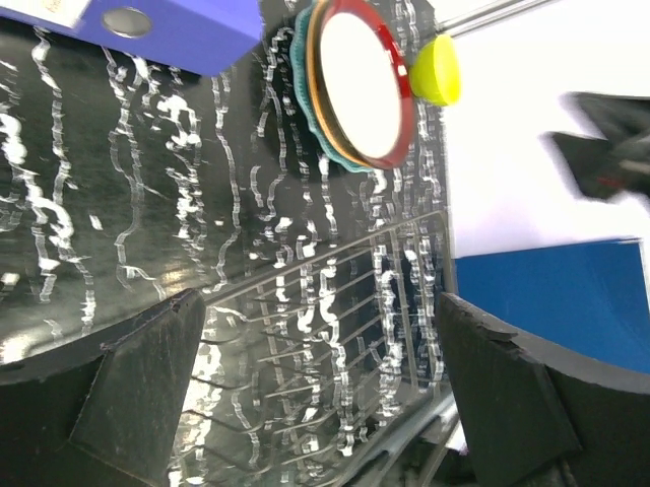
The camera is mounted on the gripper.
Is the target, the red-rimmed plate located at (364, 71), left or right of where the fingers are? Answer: Right
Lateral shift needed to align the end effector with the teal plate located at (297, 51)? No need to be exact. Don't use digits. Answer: Left three centimetres
